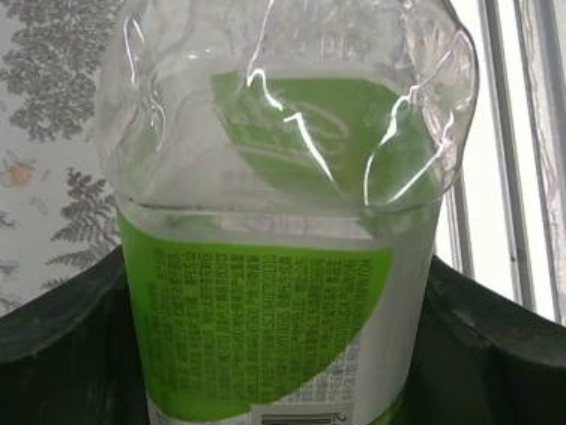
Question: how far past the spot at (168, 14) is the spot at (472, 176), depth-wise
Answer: 23.4 cm.

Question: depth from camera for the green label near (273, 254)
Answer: 8.1 cm.

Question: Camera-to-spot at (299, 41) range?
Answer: 7.8 cm.

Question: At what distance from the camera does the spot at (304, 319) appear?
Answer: 8.8 cm.

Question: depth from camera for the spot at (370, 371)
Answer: 9.7 cm.

